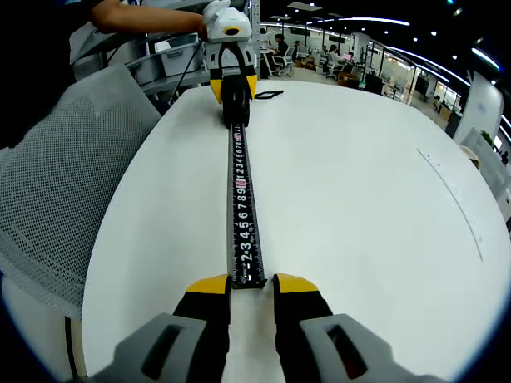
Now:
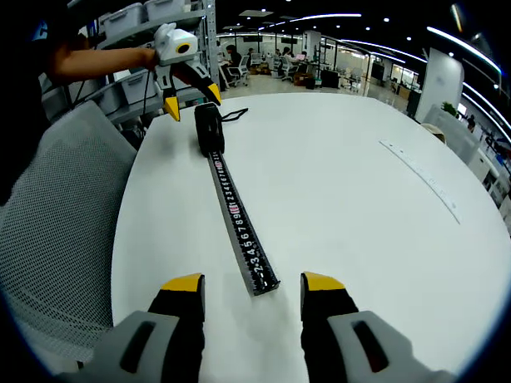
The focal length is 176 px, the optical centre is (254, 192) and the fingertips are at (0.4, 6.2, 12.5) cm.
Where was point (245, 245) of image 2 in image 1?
[240, 226]
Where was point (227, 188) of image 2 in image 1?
[240, 160]
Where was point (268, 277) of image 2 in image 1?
[255, 270]
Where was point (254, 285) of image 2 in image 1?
[235, 276]
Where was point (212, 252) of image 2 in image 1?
[204, 226]
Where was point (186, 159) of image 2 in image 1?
[208, 130]
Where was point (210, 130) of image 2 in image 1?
[234, 98]
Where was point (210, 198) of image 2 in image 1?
[219, 169]
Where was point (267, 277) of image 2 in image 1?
[254, 270]
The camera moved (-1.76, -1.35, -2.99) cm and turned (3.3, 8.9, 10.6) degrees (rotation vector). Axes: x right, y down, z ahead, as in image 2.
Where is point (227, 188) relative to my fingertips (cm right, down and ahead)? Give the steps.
Match in image 1: (240, 160)
Lens distortion: small
Without the rotation = (240, 160) rotated by (-3.3, -8.9, -10.6) degrees = (207, 175)
Disparity in x = 207 - 227 = -20 px
Pixels from centre = 207 - 254 = -47 px
Depth = (focal length × move right - pixels from centre × move ahead) / disparity = (176 × (-1.76) - (-47) × (-2.99)) / (-20) = (-309.76 - 140.53) / (-20) = -450.29 / (-20) = 22.5 cm
Right of the camera = (x - centre x) × depth / focal length = (227 - 254) × 22.5 / 176 = -3.5 cm
Down from the camera = (y - centre y) × depth / focal length = (188 - 192) × 22.5 / 176 = -0.5 cm
Offset = (right, down, depth) - fingertips = (-3.5, -0.5, 22.5) - (0.4, 6.2, 12.5) = (-3.9, -6.7, 10.0) cm
Between the fingers? no
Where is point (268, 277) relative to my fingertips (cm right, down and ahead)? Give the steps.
Match in image 1: (255, 270)
Lens distortion: small
Without the rotation = (255, 270) rotated by (-3.3, -8.9, -10.6) degrees = (243, 284)
Disparity in x = 243 - 268 = -25 px
Pixels from centre = 243 - 254 = -11 px
Depth = (focal length × move right - pixels from centre × move ahead) / disparity = (176 × (-1.76) - (-11) × (-2.99)) / (-25) = (-309.76 - 32.89) / (-25) = -342.65 / (-25) = 13.7 cm
Right of the camera ≈ 1.2 cm
Down from the camera ≈ 7.2 cm
Offset = (right, down, depth) - fingertips = (1.2, 7.2, 13.7) - (0.4, 6.2, 12.5) = (0.8, 1.0, 1.2) cm
Between the fingers? maybe
